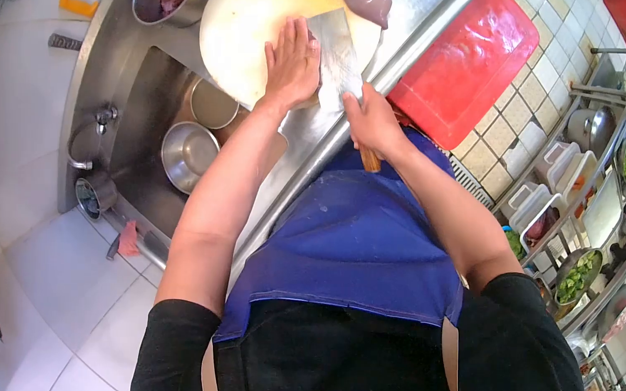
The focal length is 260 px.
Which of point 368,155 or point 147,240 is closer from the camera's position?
point 368,155

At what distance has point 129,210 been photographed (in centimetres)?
76.4

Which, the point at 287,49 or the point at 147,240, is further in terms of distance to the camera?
the point at 147,240

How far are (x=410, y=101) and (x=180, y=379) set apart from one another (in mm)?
839

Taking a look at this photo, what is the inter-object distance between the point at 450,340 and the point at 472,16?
0.929 meters

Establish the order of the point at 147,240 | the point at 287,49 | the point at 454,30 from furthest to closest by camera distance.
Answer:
the point at 147,240, the point at 454,30, the point at 287,49

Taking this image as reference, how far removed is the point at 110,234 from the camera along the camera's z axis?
2.318ft

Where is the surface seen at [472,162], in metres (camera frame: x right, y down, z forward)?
(0.922, -0.195, 1.275)

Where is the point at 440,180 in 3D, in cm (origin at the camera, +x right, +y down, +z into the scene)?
(18.0, -2.2, 33.3)

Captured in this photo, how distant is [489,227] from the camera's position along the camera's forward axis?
0.294 metres

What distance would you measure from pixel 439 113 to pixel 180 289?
83.1 centimetres

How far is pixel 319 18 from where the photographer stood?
1.266ft

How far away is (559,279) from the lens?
0.754 meters

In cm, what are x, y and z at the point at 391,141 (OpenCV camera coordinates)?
(11.5, -8.0, 35.8)

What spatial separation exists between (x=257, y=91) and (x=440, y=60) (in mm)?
588

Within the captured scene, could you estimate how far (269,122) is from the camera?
1.218 feet

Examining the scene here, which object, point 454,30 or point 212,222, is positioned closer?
point 212,222

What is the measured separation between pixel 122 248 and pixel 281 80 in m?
0.762

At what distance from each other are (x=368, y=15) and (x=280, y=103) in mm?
237

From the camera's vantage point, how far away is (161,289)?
24.2cm

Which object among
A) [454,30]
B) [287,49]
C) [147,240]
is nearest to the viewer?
[287,49]

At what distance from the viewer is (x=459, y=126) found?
0.738 metres

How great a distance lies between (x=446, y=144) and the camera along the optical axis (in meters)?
0.765
